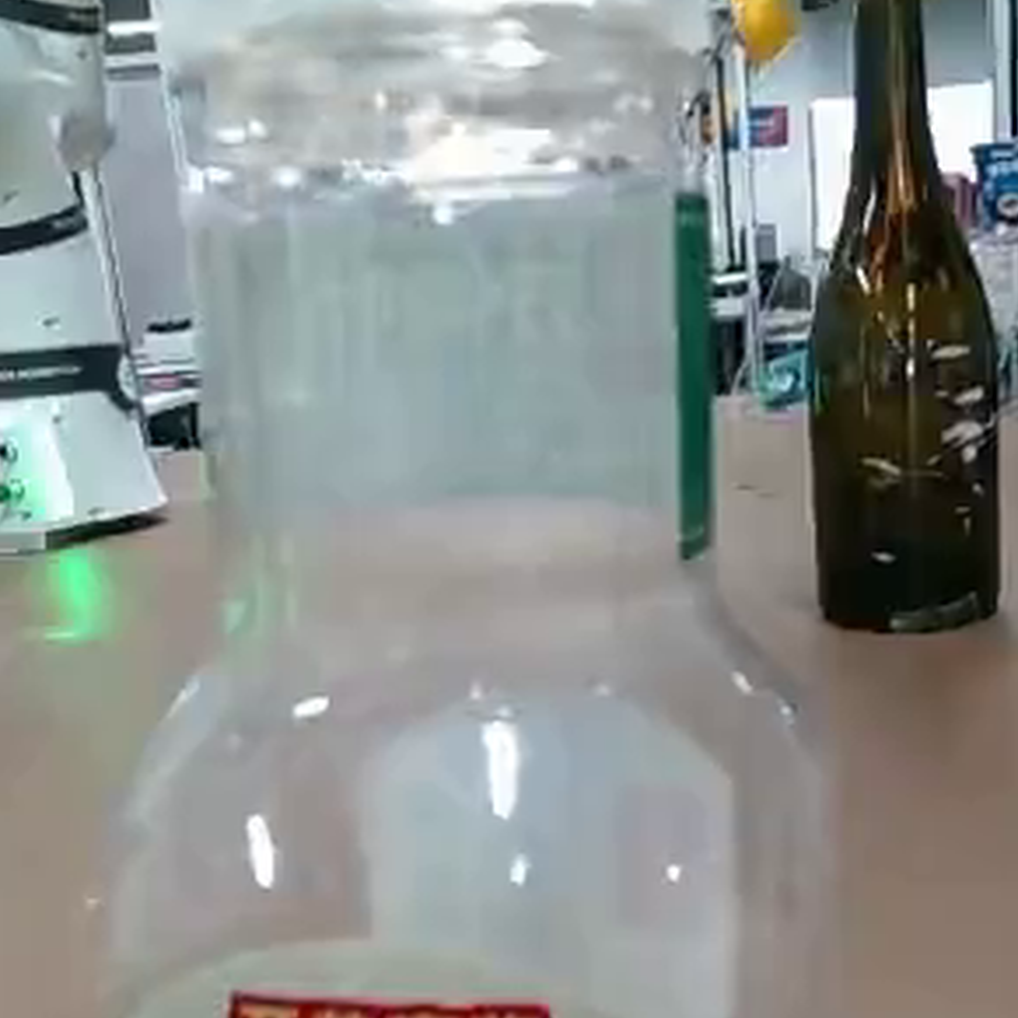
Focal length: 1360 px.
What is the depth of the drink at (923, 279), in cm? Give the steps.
Physical span ≈ 6.6 cm
Opposite edges: (827, 279), (977, 279)
Span in the image = 977 − 827 = 150 px
Depth = focal length × physical span / span in the image = 1360 × 6.6 / 150 = 59.8 cm
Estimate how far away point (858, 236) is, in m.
0.601
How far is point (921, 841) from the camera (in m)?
0.402
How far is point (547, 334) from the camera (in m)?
0.104
